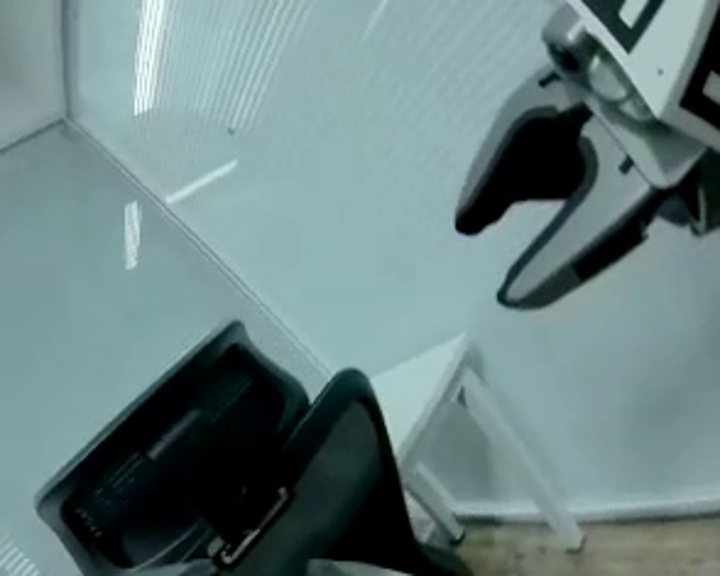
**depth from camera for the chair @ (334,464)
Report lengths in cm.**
43.9 cm

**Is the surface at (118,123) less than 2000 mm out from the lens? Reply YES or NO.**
YES

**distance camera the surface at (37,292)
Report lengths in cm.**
92.2 cm

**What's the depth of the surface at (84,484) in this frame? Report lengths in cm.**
24.7 cm

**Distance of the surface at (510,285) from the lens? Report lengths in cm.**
21.5 cm

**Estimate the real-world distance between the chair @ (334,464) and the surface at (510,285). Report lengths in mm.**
337 mm

